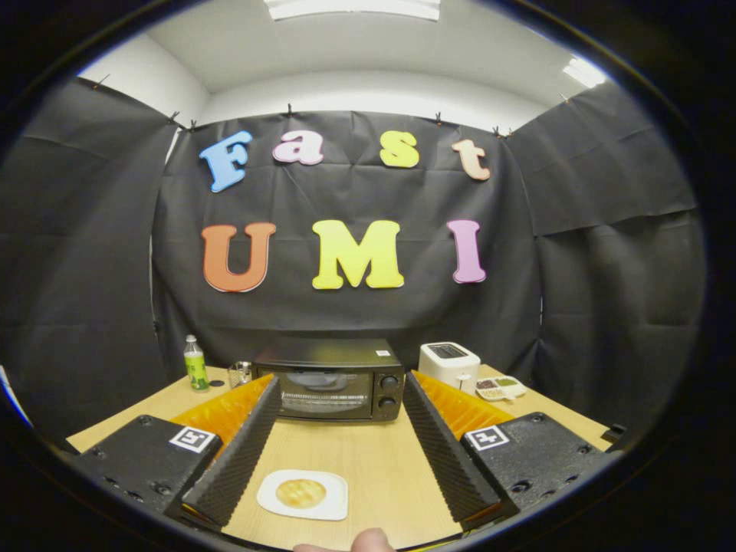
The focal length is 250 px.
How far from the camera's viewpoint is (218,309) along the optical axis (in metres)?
0.80

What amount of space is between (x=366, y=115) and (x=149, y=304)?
56.79 inches

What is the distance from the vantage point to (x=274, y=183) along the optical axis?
2.996 ft

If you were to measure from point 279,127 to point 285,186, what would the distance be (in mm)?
426

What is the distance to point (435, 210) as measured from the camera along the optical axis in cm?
100.4

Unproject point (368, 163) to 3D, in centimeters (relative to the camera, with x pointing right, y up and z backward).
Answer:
(1.3, 57.3, -99.2)

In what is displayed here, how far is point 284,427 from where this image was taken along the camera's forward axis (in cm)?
45.3

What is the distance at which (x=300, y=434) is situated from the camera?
43.4 centimetres

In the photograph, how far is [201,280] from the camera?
805 mm

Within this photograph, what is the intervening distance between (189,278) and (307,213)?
0.57 m

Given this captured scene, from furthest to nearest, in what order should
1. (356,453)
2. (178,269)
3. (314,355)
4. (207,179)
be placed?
1. (207,179)
2. (178,269)
3. (314,355)
4. (356,453)

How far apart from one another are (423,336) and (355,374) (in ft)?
1.67

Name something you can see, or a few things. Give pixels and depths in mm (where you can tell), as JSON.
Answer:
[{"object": "round golden pastry", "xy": [300, 494]}, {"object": "black toaster oven", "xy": [331, 381], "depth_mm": 444}]

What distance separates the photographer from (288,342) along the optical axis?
2.108 feet

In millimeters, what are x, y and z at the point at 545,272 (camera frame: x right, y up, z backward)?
(863, 23, -957)

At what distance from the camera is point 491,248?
1.00 metres

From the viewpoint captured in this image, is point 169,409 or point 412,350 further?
point 412,350

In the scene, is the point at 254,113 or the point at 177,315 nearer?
the point at 177,315
